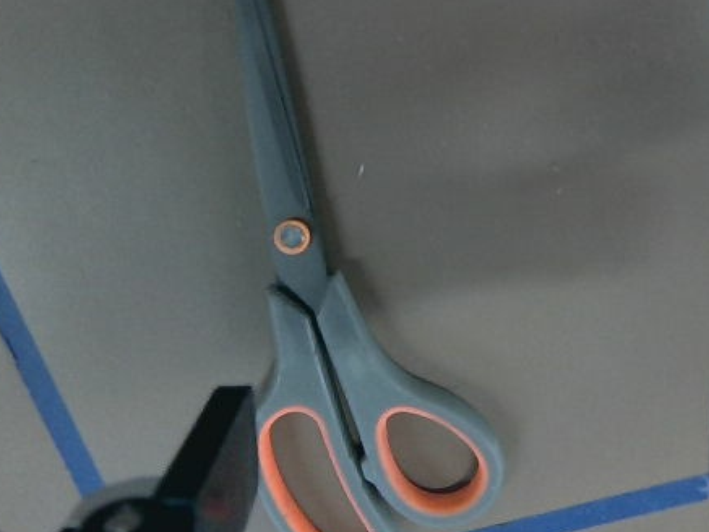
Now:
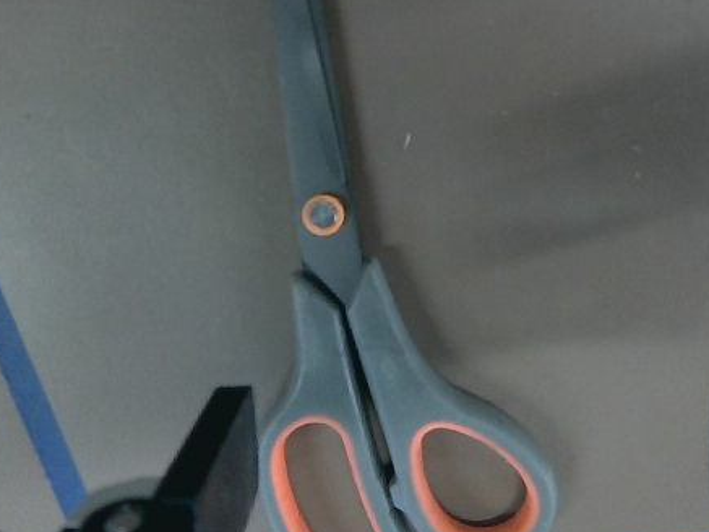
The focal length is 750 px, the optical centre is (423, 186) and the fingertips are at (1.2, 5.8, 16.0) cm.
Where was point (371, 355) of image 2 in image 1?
[339, 353]
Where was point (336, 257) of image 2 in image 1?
[305, 271]
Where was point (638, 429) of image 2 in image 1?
[572, 403]
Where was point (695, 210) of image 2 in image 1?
[609, 219]
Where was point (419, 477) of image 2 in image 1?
[385, 454]
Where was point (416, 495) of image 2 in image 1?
[383, 469]
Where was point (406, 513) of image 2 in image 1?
[376, 485]
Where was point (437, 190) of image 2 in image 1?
[389, 211]
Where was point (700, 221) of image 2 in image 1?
[614, 229]
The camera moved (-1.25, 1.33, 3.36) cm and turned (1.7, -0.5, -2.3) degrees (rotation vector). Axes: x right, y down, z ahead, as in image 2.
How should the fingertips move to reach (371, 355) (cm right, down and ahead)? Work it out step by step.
Match in image 1: (339, 353)
Lens distortion: small
With the camera's turn undone = (339, 353) rotated by (-1.7, 0.5, 2.3) degrees = (338, 373)
Parallax in x = 338 - 371 = -33 px
Pixels from centre = 338 - 423 = -85 px
Depth = (focal length · move right - pixels from centre · move ahead) / parallax = (750 · (-1.25) - (-85) · 3.36) / (-33) = (-937.5 - (-285.6)) / (-33) = -651.9 / (-33) = 19.8 cm
Right of the camera = (x - centre x) · depth / focal length = (371 - 423) · 19.8 / 750 = -1.4 cm
Down from the camera = (y - centre y) · depth / focal length = (355 - 186) · 19.8 / 750 = 4.5 cm
Offset = (right, down, depth) - fingertips = (-1.4, 4.5, 19.8) - (1.2, 5.8, 16.0) = (-2.6, -1.3, 3.8) cm
Would the fingertips close on that exact spot? no
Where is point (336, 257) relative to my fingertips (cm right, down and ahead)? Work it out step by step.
Match in image 1: (305, 271)
Lens distortion: small
With the camera's turn undone = (305, 271) rotated by (-1.7, 0.5, 2.3) degrees = (308, 289)
Parallax in y = 289 - 257 = 32 px
Pixels from centre = 289 - 186 = 103 px
Depth = (focal length · move down - pixels from centre · move ahead) / parallax = (750 · 1.33 - 103 · 3.36) / 32 = (997.5 - 346.08) / 32 = 651.42 / 32 = 20.4 cm
Right of the camera = (x - centre x) · depth / focal length = (336 - 423) · 20.4 / 750 = -2.4 cm
Down from the camera = (y - centre y) · depth / focal length = (257 - 186) · 20.4 / 750 = 1.9 cm
Offset = (right, down, depth) - fingertips = (-2.4, 1.9, 20.4) - (1.2, 5.8, 16.0) = (-3.6, -3.9, 4.4) cm
Would the fingertips close on that exact spot? no
